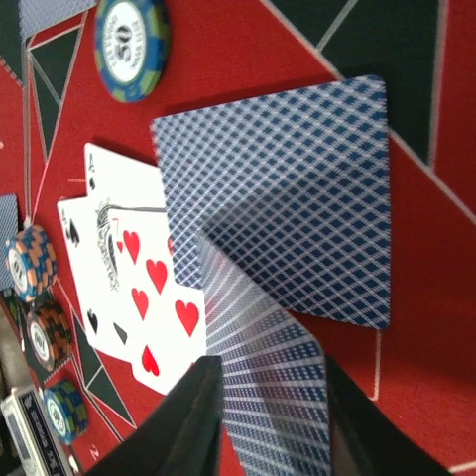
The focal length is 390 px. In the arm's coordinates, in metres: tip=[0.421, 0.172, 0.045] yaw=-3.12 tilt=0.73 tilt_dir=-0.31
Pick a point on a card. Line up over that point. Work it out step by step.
Card: pixel (108, 324)
Spot straight below the gripper: (276, 369)
Error right in the image ≈ -0.128 m
Error up in the image ≈ -0.033 m (measured in the arm's xy plane; from this camera angle, the point appears above the landing spot)
Image right, in the arm's axes = (cos(yaw), sin(yaw)) = (cos(-3.12), sin(-3.12)) = (-1.000, -0.022)
Image up, in the arm's axes = (-sin(yaw), cos(yaw)) = (0.022, -1.000)
Move = error right × image right + error up × image up = -0.128 × (-1.000, -0.022) + (-0.033) × (0.022, -1.000) = (0.127, 0.036) m
Goal = tip + move = (0.421, 0.172) + (0.127, 0.036) = (0.548, 0.208) m
Distance to move = √(0.127² + 0.036²) = 0.132 m
Lined up to begin with (within 0.02 m)? 0.132 ≥ 0.02, so no
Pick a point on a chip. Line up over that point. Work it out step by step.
Chip: pixel (62, 399)
Spot straight below the gripper: (276, 369)
Error right in the image ≈ -0.186 m
Error up in the image ≈ -0.102 m
Image right, in the arm's axes = (cos(yaw), sin(yaw)) = (cos(-3.12), sin(-3.12)) = (-1.000, -0.022)
Image up, in the arm's axes = (-sin(yaw), cos(yaw)) = (0.022, -1.000)
Move = error right × image right + error up × image up = -0.186 × (-1.000, -0.022) + (-0.102) × (0.022, -1.000) = (0.184, 0.106) m
Goal = tip + move = (0.421, 0.172) + (0.184, 0.106) = (0.605, 0.278) m
Distance to move = √(0.184² + 0.106²) = 0.212 m
Lined up to begin with (within 0.02 m)? 0.212 ≥ 0.02, so no
